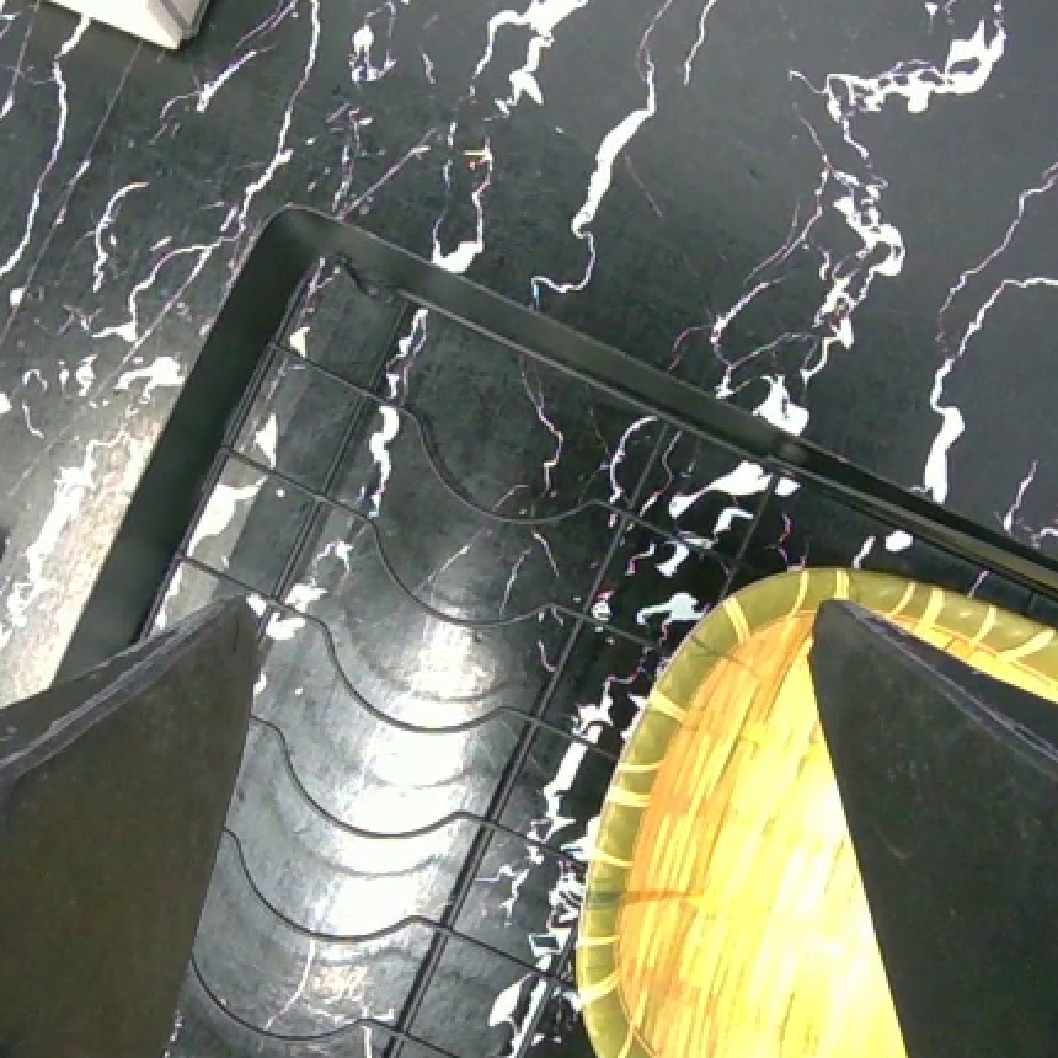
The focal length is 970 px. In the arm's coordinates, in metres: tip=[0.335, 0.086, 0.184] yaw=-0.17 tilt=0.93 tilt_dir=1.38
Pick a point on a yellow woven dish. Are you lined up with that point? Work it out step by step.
Yellow woven dish: at (724, 958)
Where the gripper would land if lowered straight down: (530, 582)
Gap right in the image ≈ 0.057 m
Gap up in the image ≈ -0.111 m
Image right, in the arm's axes = (cos(yaw), sin(yaw)) = (cos(-0.17), sin(-0.17)) = (0.986, -0.169)
Image up, in the arm's axes = (-sin(yaw), cos(yaw)) = (0.169, 0.986)
Move = gap right × image right + gap up × image up = 0.057 × (0.986, -0.169) + (-0.111) × (0.169, 0.986) = (0.037, -0.119) m
Goal = tip + move = (0.335, 0.086) + (0.037, -0.119) = (0.372, -0.033) m
Length of the move = √(0.037² + (-0.119)²) = 0.125 m
Lined up (within 0.02 m)? 0.125 ≥ 0.02, so no
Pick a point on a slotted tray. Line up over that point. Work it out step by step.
Slotted tray: at (473, 515)
Where the gripper would land if lowered straight down: (530, 582)
Gap right in the image ≈ -0.018 m
Gap up in the image ≈ 0.022 m
Image right, in the arm's axes = (cos(yaw), sin(yaw)) = (cos(-0.17), sin(-0.17)) = (0.986, -0.169)
Image up, in the arm's axes = (-sin(yaw), cos(yaw)) = (0.169, 0.986)
Move = gap right × image right + gap up × image up = -0.018 × (0.986, -0.169) + 0.022 × (0.169, 0.986) = (-0.014, 0.025) m
Goal = tip + move = (0.335, 0.086) + (-0.014, 0.025) = (0.321, 0.111) m
Length of the move = √((-0.014)² + 0.025²) = 0.029 m
Already lined up (within 0.02 m)? 0.029 ≥ 0.02, so no
